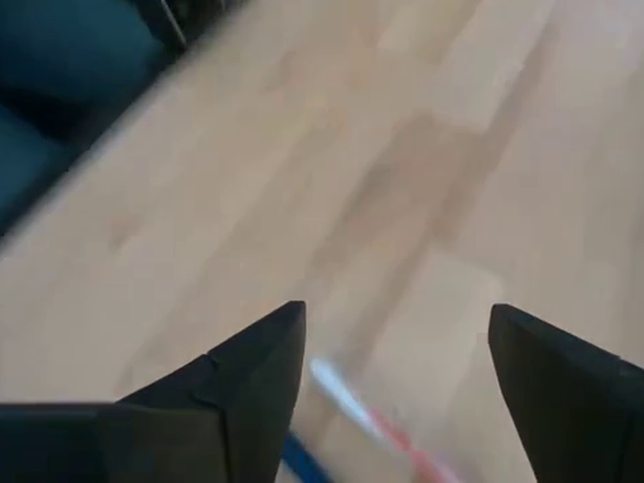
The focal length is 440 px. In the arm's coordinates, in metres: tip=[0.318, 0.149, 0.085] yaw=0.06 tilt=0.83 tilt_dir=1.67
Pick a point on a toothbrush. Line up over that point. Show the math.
Toothbrush: at (373, 416)
Going straight down, the gripper lands at: (397, 382)
Offset right in the picture ≈ -0.011 m
Offset up in the picture ≈ -0.014 m
Picture right, in the arm's axes = (cos(yaw), sin(yaw)) = (cos(0.06), sin(0.06)) = (0.998, 0.060)
Picture up, in the arm's axes = (-sin(yaw), cos(yaw)) = (-0.060, 0.998)
Move = offset right × picture right + offset up × picture up = -0.011 × (0.998, 0.060) + (-0.014) × (-0.060, 0.998) = (-0.010, -0.015) m
New position = tip + move = (0.318, 0.149) + (-0.010, -0.015) = (0.308, 0.134) m
Length of the move = √((-0.010)² + (-0.015)²) = 0.018 m
Lined up before moving (within 0.02 m)? 0.018 < 0.02, so yes
